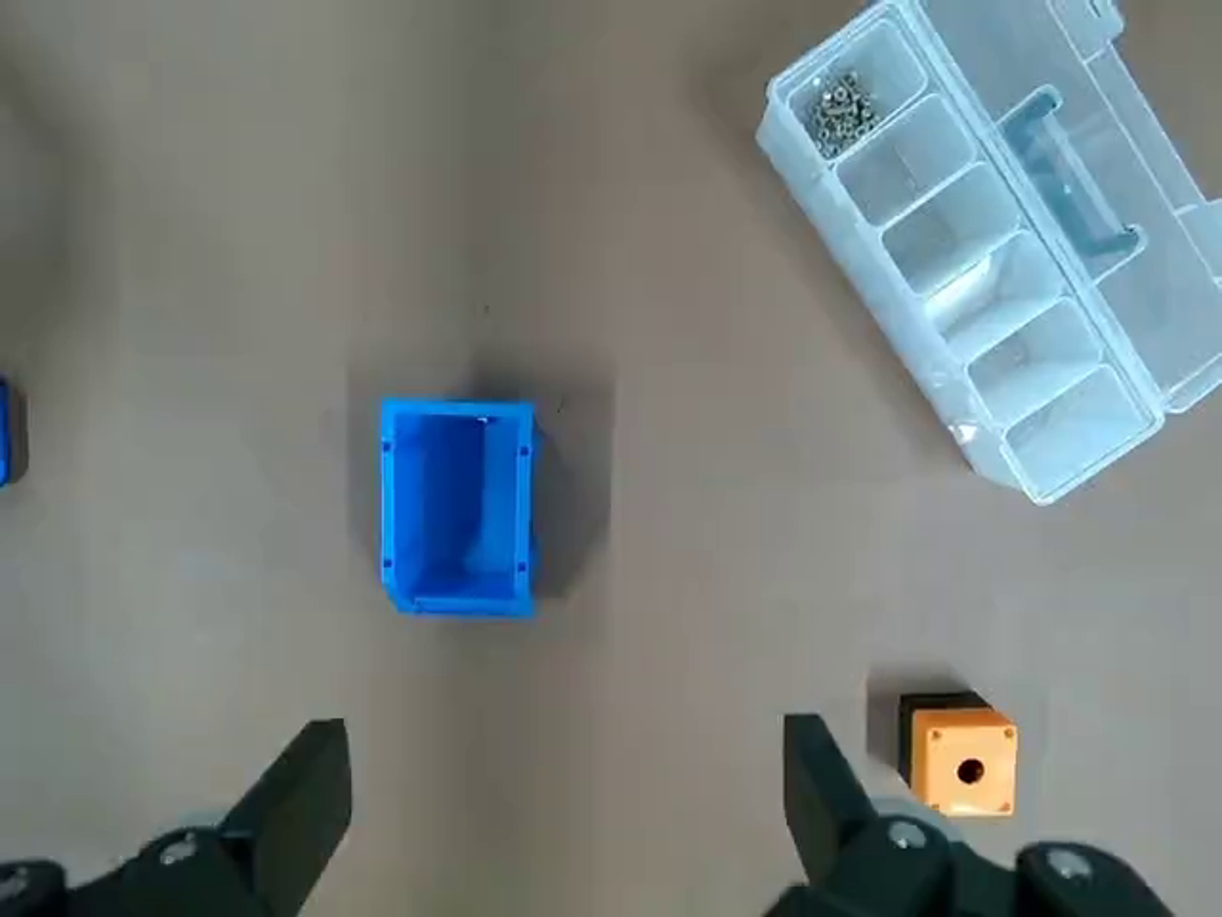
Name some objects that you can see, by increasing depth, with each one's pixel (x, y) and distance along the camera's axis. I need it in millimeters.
clear plastic organizer box: [1014, 214], 508 mm
orange and black box: [957, 753], 595 mm
blue plastic box: [457, 476], 629 mm

